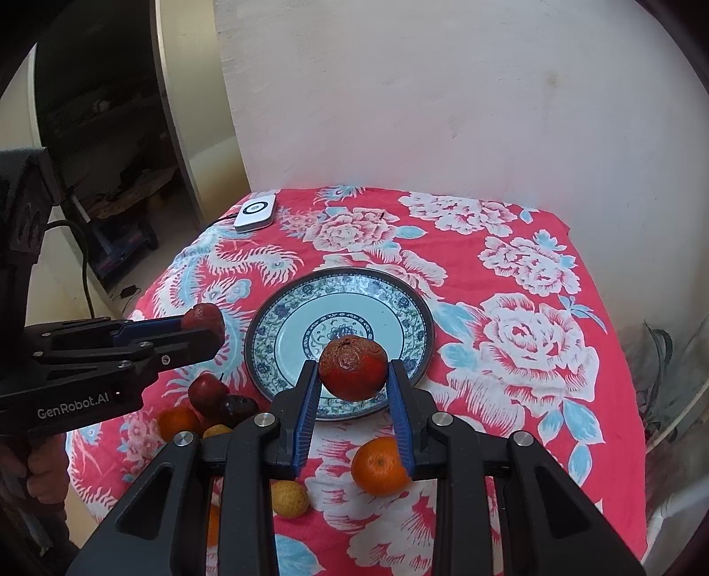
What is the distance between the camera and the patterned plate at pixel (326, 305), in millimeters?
The camera is 243mm from the patterned plate at pixel (326, 305).

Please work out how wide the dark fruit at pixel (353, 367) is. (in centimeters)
Probably around 2.9cm.

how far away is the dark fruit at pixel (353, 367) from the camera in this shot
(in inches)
Looks like 4.2in.

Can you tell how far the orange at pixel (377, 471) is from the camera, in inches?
It's roughly 4.7in from the lens.

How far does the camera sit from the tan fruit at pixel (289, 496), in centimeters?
Around 11.8cm.

